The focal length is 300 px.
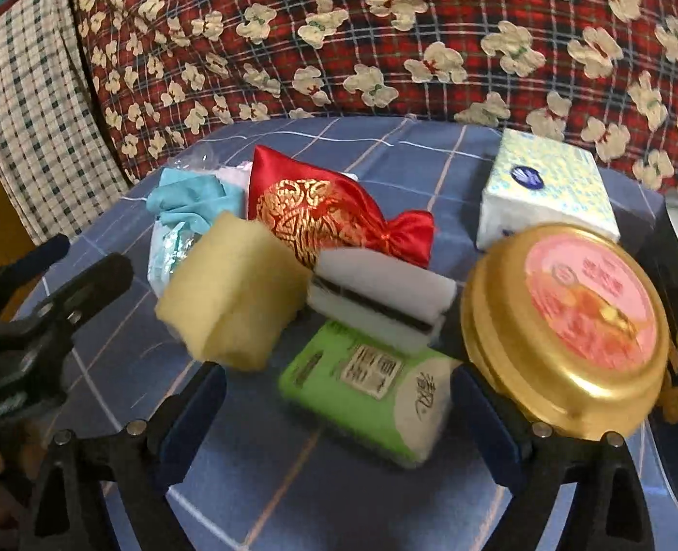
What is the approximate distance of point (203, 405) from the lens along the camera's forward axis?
8.6 centimetres

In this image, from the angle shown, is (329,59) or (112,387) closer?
(112,387)

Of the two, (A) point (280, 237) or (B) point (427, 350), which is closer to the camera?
(B) point (427, 350)

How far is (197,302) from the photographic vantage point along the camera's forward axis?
11.4 centimetres

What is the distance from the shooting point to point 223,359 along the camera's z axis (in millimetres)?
122

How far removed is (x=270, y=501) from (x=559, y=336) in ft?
0.45

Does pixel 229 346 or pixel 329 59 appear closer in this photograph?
pixel 229 346

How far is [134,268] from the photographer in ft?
0.77

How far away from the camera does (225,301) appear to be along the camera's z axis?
11.3 cm

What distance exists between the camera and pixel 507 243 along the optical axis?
0.12 metres

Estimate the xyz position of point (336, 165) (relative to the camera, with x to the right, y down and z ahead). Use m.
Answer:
(-0.003, -0.115, 0.297)

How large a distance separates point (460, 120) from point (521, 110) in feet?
0.29

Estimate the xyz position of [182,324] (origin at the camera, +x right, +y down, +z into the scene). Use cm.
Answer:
(-6.7, 2.1, 11.4)

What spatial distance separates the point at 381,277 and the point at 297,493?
10.4 centimetres

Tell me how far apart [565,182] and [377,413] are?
0.588 ft

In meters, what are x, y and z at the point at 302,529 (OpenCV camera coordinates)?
(-0.016, 0.110, 0.093)

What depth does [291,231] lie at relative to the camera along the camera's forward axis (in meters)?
0.16

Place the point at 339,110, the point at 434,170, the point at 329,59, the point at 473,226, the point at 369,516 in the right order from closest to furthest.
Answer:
the point at 369,516, the point at 473,226, the point at 434,170, the point at 329,59, the point at 339,110

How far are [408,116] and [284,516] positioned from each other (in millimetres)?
445

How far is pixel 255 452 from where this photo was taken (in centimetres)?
12.1

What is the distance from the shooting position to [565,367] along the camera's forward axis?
0.08m

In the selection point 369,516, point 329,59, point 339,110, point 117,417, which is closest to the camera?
point 369,516

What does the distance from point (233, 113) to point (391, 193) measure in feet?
1.46
